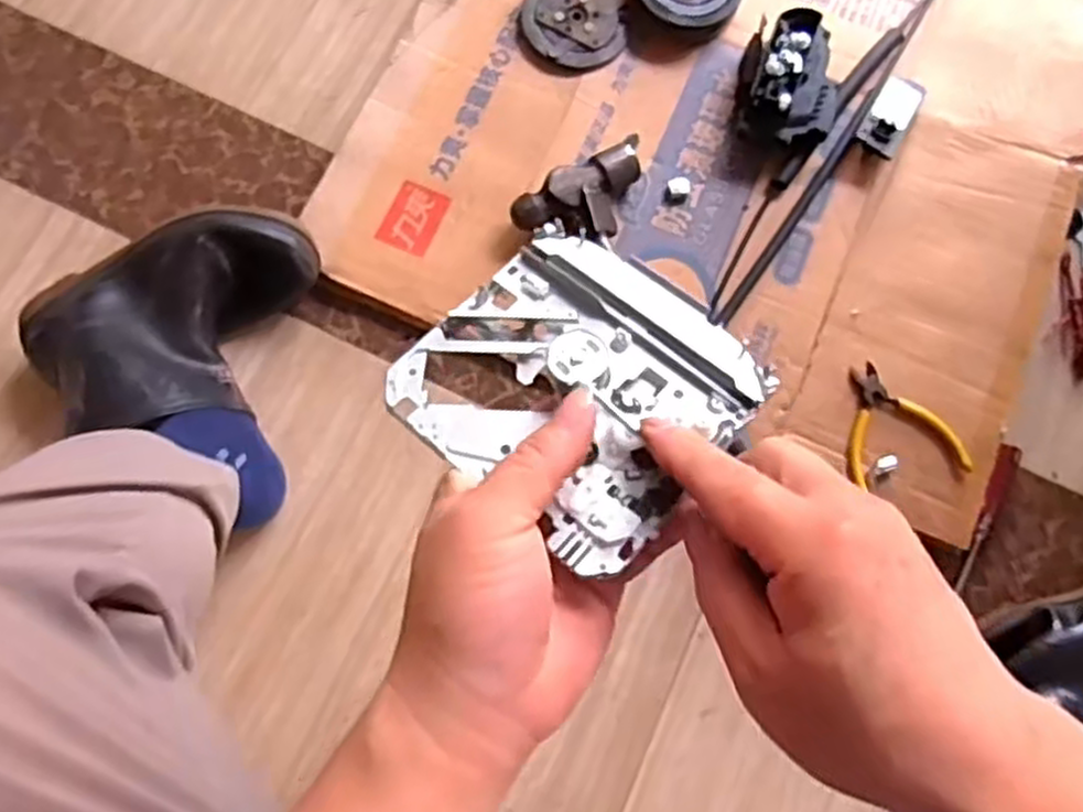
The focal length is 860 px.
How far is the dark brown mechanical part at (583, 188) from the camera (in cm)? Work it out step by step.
Edges: (512, 224), (641, 168)
True span ≈ 12.3 cm
Apparent span = √((641 − 512)² + (224 − 168)²) = 141 px
Depth = focal length × true span / apparent span = 860 × 12.3 / 141 = 75.0 cm
